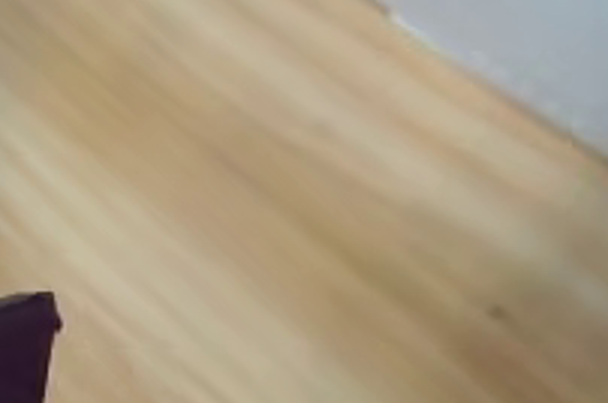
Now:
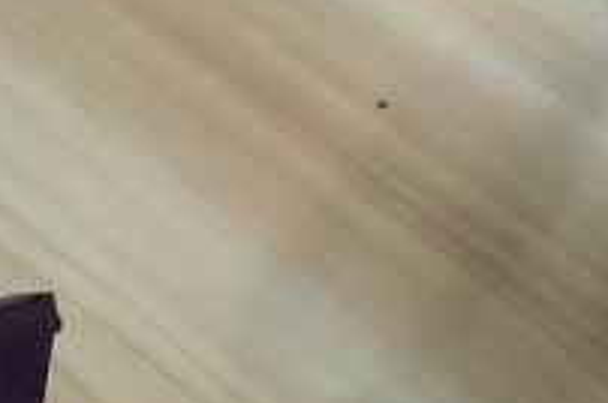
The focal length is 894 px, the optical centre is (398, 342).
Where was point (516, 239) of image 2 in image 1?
out of view
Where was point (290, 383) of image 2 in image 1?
out of view
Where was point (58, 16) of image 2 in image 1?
[240, 223]
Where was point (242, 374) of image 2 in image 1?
out of view
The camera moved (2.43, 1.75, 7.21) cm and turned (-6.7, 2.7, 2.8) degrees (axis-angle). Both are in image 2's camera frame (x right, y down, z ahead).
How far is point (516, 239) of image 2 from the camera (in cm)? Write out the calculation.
In image 1: out of view, so can't triangulate
Depth by eye ≈ 25.9 cm
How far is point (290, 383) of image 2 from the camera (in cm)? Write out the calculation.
In image 1: out of view, so can't triangulate
Depth by eye ≈ 26.7 cm
